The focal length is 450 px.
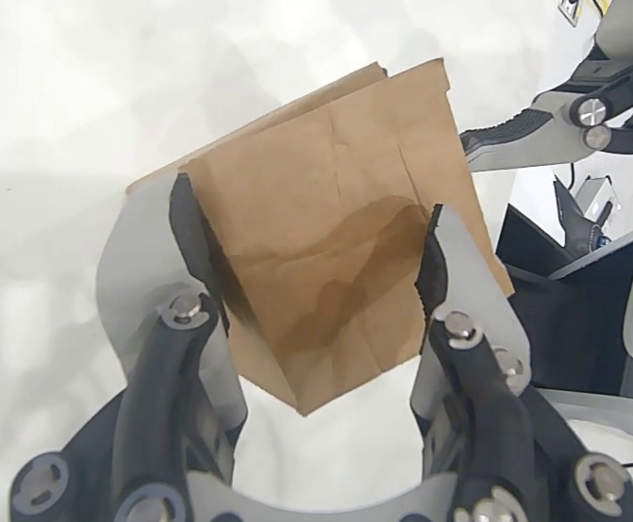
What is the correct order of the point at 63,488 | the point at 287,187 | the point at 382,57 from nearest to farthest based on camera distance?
the point at 63,488 < the point at 287,187 < the point at 382,57

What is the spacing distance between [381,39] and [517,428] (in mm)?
235

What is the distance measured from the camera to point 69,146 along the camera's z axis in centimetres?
16.7

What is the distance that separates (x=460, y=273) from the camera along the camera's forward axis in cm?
10.0

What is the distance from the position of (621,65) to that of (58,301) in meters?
0.210

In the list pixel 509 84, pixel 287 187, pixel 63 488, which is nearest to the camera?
pixel 63 488

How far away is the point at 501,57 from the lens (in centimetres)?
30.8

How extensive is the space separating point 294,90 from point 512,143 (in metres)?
0.120

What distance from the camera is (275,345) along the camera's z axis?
0.421 feet

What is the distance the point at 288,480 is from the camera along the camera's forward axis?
22.7 centimetres

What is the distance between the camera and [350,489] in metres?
0.248

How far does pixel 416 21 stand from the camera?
0.857 ft

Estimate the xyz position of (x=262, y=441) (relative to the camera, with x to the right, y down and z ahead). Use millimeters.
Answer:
(-25, 84, 219)

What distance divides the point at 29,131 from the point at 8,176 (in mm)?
18

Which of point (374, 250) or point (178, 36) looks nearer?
point (374, 250)

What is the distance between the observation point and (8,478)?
163mm

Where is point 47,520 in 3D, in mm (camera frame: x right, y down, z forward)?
(-37, 36, 64)

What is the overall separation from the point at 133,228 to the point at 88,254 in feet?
0.320

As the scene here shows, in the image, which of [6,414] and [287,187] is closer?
[287,187]

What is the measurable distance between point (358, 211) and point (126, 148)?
10.7 centimetres

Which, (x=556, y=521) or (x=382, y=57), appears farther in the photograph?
(x=382, y=57)

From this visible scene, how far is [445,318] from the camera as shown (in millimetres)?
88

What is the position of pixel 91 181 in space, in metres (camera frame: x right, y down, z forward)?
(-0.086, -0.031, 0.172)
